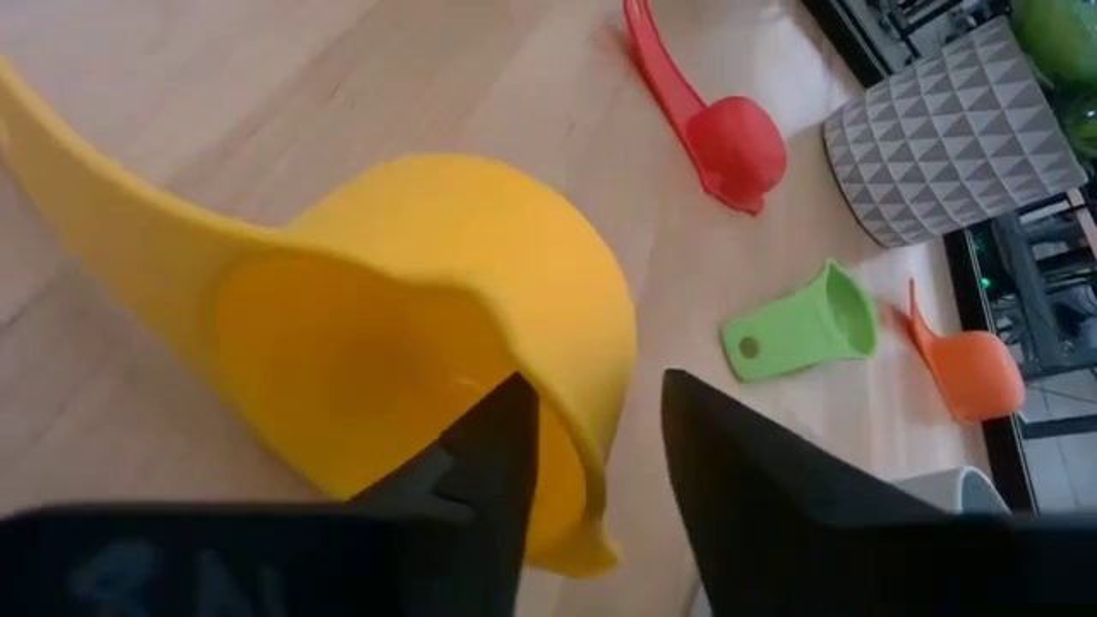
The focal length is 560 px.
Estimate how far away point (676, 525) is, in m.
0.194
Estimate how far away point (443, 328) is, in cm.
12.3
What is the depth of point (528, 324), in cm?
7.5
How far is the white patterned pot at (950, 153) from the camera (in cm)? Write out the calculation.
True size ~ 12.5 cm
Edges: (905, 68), (982, 220)
Size in the image = sqrt((982 - 905)**2 + (220 - 68)**2) = 170 px
Distance = focal length * true size / size in the image = 560 * 12.5 / 170 = 41.2 cm
